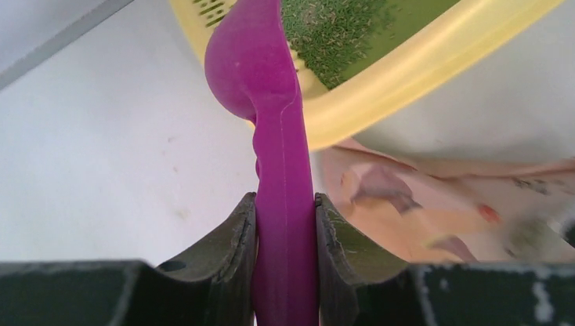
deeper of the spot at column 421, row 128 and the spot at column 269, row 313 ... The spot at column 421, row 128
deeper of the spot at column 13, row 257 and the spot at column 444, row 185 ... The spot at column 13, row 257
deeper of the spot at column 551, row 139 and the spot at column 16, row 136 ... The spot at column 16, row 136
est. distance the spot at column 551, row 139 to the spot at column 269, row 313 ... 370 millimeters
